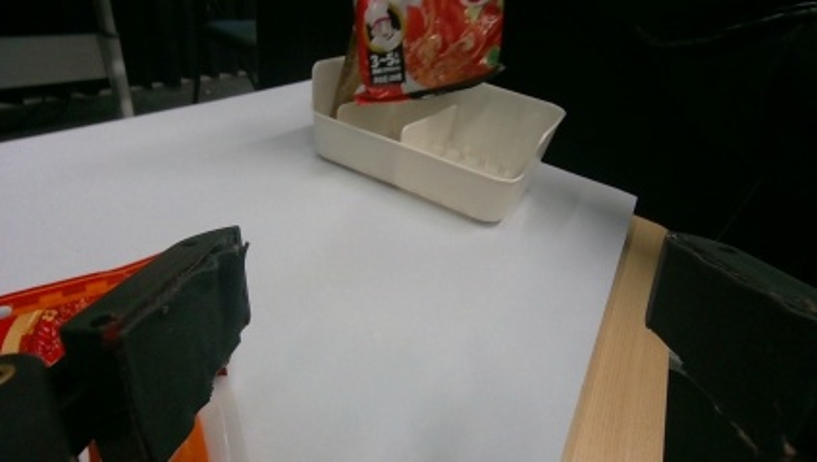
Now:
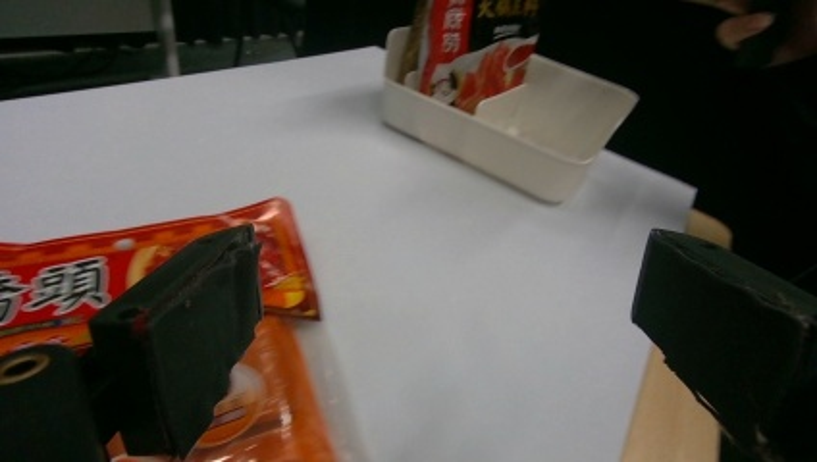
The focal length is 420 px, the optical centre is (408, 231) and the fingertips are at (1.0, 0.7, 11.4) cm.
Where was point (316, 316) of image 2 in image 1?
[223, 370]
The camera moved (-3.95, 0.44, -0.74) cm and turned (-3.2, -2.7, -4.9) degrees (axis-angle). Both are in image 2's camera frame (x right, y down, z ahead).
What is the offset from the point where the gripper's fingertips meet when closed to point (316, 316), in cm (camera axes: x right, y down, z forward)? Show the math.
Match in image 1: (223, 370)
Lens distortion: small
With the camera's turn undone = (223, 370) rotated by (3.2, 2.7, 4.9) degrees = (239, 327)
Parallax in x = 239 - 316 = -77 px
Pixels from centre = 239 - 408 = -169 px
Depth = (focal length · move right - pixels from centre · move ahead) / parallax = (420 · (-3.95) - (-169) · (-0.74)) / (-77) = (-1659 - 125.06) / (-77) = -1784.06 / (-77) = 23.2 cm
Right of the camera = (x - centre x) · depth / focal length = (316 - 408) · 23.2 / 420 = -5.1 cm
Down from the camera = (y - centre y) · depth / focal length = (316 - 231) · 23.2 / 420 = 4.7 cm
From the fingertips = (right, down, depth) - fingertips = (-5.1, 4.7, 23.2) - (1.0, 0.7, 11.4) = (-6.1, 4.0, 11.8) cm
Would closing now pinch that exact spot? no
